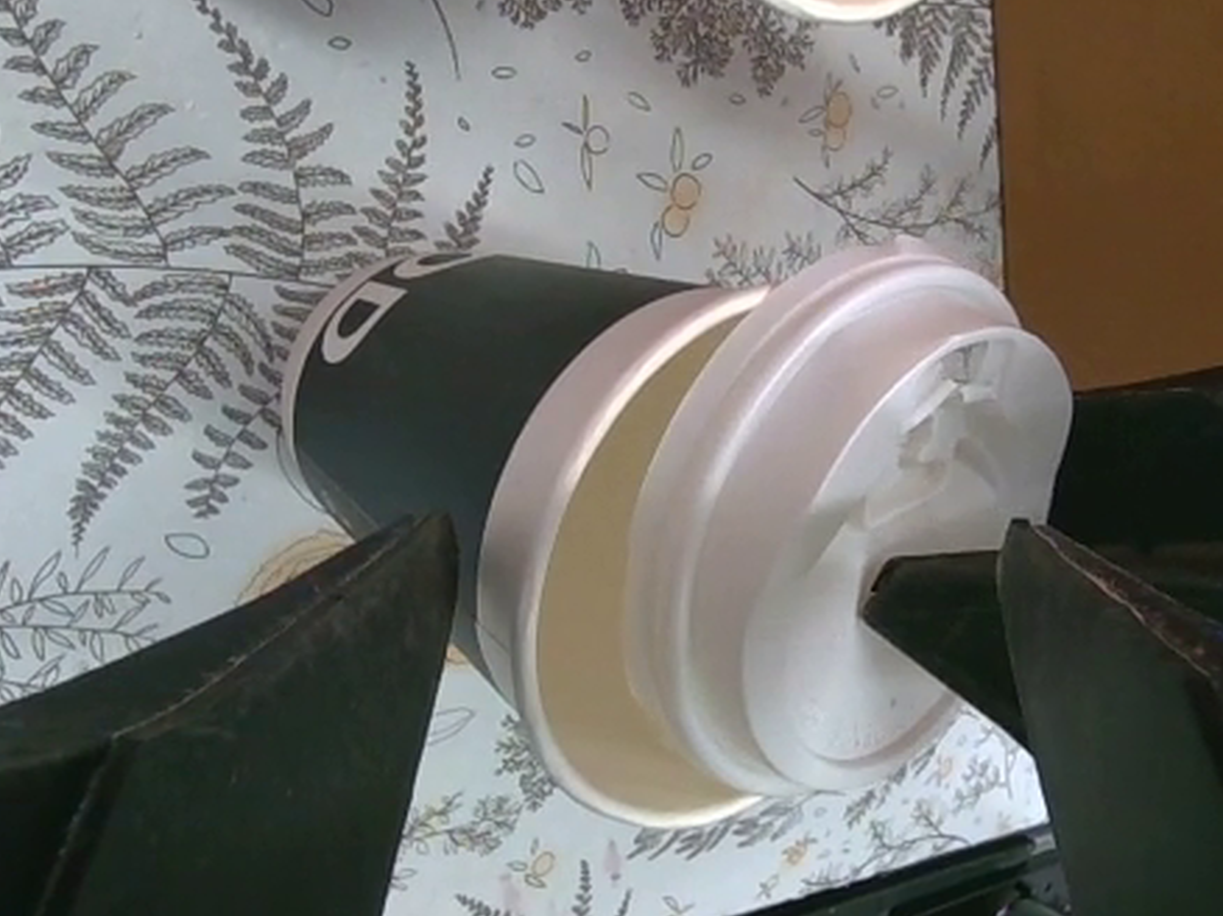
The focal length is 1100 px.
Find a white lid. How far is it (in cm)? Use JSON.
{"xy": [880, 417], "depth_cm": 14.4}
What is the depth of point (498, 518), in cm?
14.8
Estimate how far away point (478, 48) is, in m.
0.23
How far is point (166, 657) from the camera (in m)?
0.09
